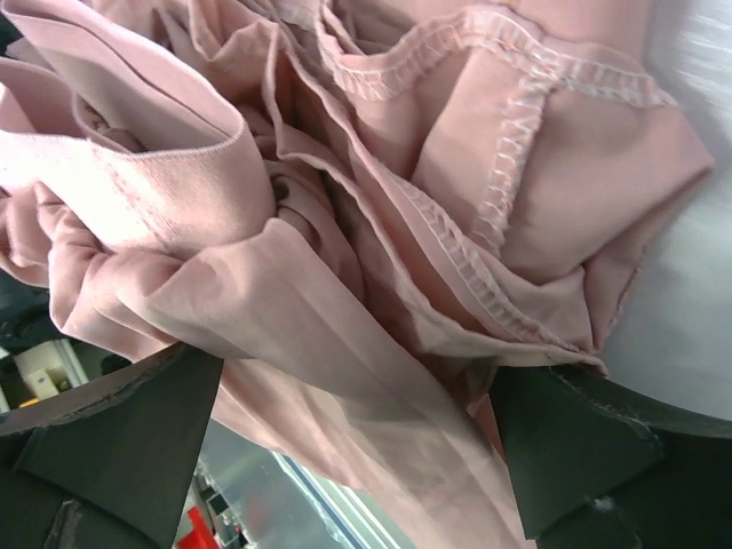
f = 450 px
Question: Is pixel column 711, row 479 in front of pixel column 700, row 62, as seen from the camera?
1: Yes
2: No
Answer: 1: Yes

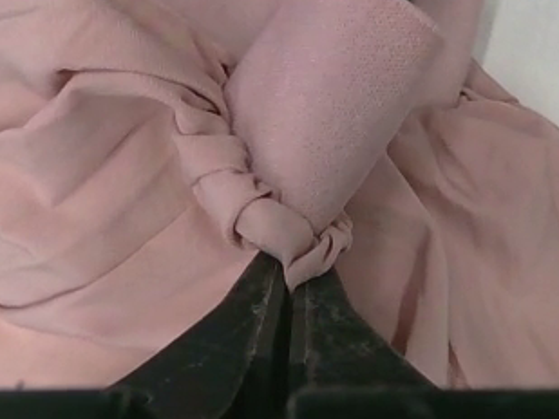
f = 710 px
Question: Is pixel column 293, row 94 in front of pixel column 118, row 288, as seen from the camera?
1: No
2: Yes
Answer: 2: Yes

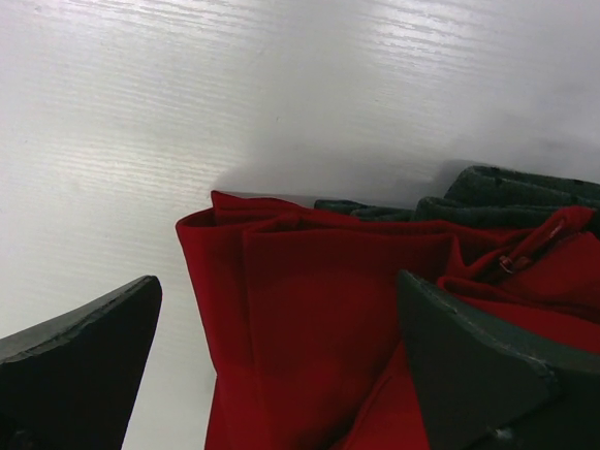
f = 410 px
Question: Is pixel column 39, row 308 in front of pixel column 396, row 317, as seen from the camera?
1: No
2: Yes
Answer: 1: No

